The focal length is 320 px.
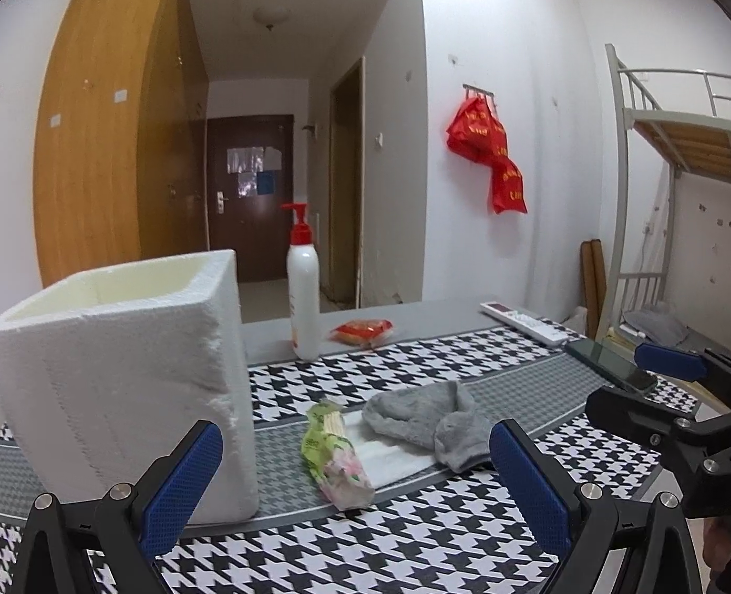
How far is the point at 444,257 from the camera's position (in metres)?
1.529

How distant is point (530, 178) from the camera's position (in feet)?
5.258

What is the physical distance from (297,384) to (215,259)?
0.606ft

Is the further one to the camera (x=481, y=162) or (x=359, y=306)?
(x=359, y=306)

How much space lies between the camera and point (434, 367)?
0.401 m

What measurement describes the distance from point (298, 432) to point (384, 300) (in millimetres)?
1699

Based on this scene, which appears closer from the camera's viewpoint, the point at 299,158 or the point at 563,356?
the point at 563,356

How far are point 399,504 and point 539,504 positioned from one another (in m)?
0.165

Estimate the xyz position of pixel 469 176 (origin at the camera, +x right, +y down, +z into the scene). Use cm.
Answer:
(50.9, -59.6, 145.7)

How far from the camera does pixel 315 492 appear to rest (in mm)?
209

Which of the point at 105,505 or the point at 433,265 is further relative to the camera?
the point at 433,265

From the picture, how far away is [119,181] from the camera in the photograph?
998 mm

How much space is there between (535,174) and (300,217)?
1.747m

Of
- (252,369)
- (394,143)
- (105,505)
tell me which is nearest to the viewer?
(105,505)

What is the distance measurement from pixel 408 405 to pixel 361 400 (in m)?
0.067

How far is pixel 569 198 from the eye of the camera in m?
1.770

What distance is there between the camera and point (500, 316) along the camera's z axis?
0.554 metres

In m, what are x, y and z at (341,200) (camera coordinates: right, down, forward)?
(-0.209, -0.864, 2.785)

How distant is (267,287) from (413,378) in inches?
133.22

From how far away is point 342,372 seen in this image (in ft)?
1.262

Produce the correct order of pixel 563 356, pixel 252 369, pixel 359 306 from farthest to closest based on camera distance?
pixel 359 306
pixel 563 356
pixel 252 369

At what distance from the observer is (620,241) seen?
107.3cm

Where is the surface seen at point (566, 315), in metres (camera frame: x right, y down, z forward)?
(1.475, 0.105, 2.047)
